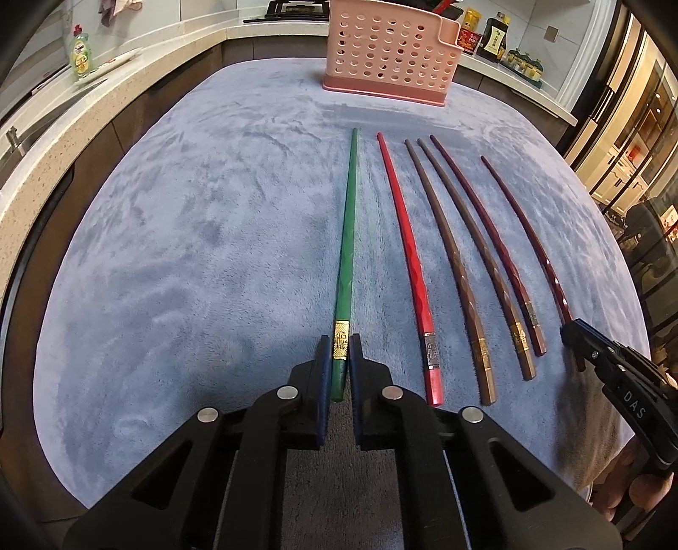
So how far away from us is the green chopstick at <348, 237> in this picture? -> about 162 mm
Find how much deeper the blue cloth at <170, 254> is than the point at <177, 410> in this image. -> about 43 mm
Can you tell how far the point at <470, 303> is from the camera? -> about 143 mm
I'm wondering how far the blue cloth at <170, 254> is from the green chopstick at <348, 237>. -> about 117 mm
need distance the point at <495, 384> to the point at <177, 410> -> about 175 mm
